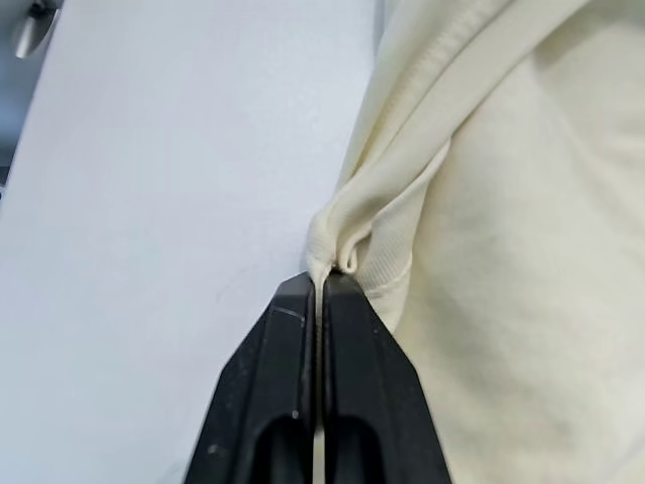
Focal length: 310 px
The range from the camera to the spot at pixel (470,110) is 9 cm.
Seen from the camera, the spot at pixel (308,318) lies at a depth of 7 cm.
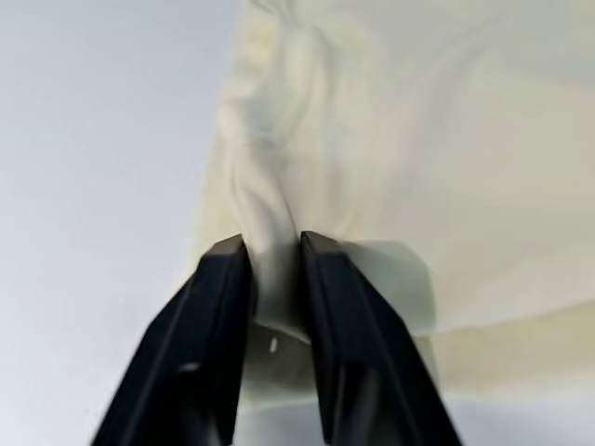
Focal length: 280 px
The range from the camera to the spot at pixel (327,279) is 7 cm.
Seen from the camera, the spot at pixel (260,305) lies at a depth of 8 cm.
